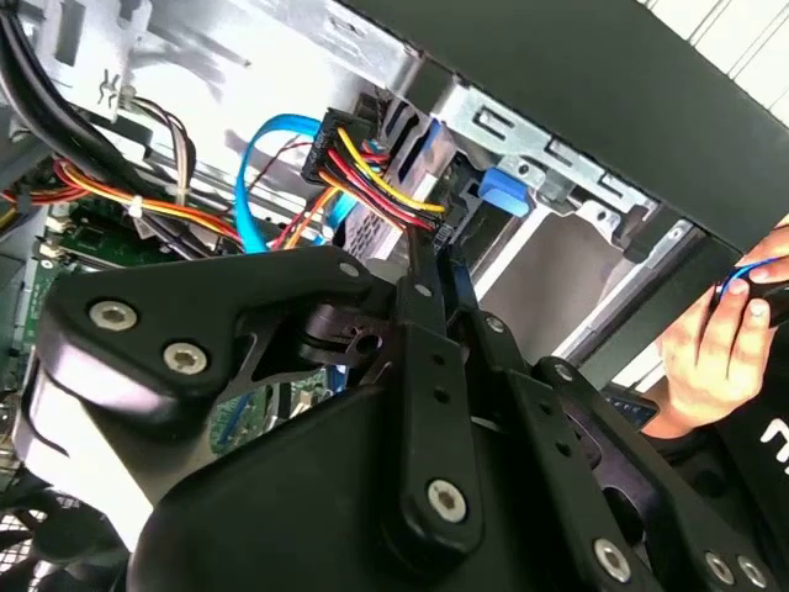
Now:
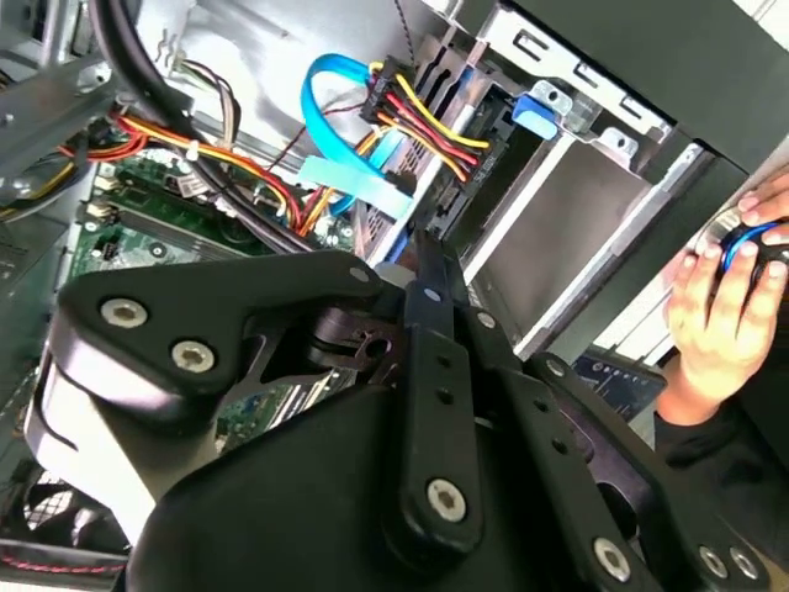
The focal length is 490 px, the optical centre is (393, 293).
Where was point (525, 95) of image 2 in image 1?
[493, 168]
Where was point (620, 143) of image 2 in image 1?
[601, 216]
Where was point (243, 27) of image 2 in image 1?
[202, 56]
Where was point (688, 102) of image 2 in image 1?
[675, 182]
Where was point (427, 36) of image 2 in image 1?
hidden
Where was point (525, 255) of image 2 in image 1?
[505, 303]
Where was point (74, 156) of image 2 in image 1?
[16, 201]
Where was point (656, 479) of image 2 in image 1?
on the gripper
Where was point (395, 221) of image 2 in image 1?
hidden
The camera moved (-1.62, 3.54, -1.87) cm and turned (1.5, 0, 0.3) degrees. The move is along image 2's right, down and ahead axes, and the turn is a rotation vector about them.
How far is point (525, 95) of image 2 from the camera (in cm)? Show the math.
Same point in image 1: (493, 168)
Lens distortion: small
Corrected for the turn = (493, 168) rotated by (-1.5, 0, -0.3) degrees = (492, 181)
Disparity in y = 181 - 95 = 86 px
Pixels from centre = 181 - 293 = -112 px
Depth = (focal length · move down - pixels from centre · move ahead) / disparity = (490 · 3.54 - (-112) · (-1.87)) / 86 = (1734.6 - 209.44) / 86 = 1525.16 / 86 = 17.7 cm
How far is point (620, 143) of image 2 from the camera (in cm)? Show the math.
Same point in image 1: (601, 216)
Lens distortion: small
Corrected for the turn = (601, 216) rotated by (-1.5, 0, -0.3) degrees = (600, 228)
Disparity in y = 228 - 143 = 85 px
Pixels from centre = 228 - 293 = -65 px
Depth = (focal length · move down - pixels from centre · move ahead) / disparity = (490 · 3.54 - (-65) · (-1.87)) / 85 = (1734.6 - 121.55) / 85 = 1613.05 / 85 = 19.0 cm
